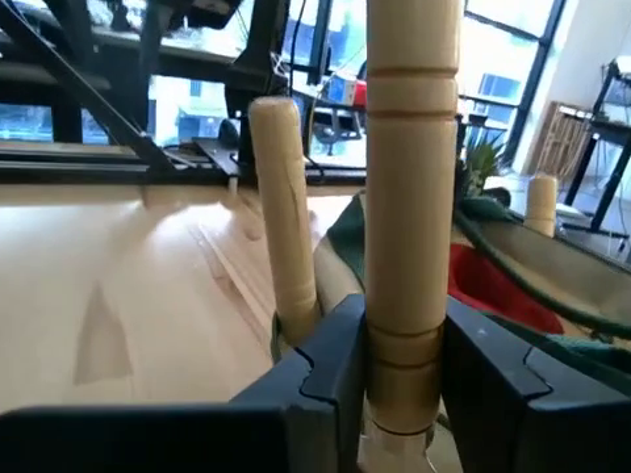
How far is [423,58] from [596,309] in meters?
0.152

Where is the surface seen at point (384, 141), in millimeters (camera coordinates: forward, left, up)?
(81, -14, 19)

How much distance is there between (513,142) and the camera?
205.98 inches

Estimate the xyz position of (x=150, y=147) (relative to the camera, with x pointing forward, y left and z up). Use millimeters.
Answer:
(571, 209, 114)

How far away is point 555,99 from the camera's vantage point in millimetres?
4846

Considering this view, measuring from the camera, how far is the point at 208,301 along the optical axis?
0.360 metres

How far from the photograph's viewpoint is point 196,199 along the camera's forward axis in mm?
566

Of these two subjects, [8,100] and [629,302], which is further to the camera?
[8,100]

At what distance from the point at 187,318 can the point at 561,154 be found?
561.2 centimetres

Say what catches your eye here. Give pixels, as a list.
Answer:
- red glove (501, 284)

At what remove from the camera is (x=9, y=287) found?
34.0 cm

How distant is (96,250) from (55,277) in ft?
0.176

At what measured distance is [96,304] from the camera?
0.335 m

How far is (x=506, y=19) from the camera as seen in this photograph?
460.5cm

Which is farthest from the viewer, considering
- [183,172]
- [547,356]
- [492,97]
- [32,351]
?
[492,97]

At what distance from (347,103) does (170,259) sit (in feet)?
7.467

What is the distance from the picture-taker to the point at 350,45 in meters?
4.182

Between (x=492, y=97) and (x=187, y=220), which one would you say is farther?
(x=492, y=97)
